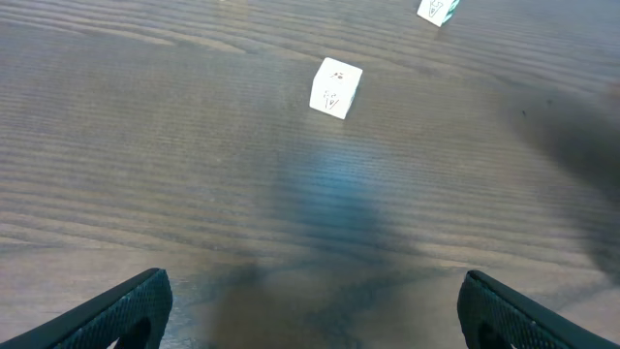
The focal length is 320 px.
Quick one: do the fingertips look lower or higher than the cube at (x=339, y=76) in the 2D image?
lower
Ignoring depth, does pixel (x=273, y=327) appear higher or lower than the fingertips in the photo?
lower
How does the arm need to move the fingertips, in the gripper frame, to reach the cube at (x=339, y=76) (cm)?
right by 2.0, up by 3.6, forward by 16.9
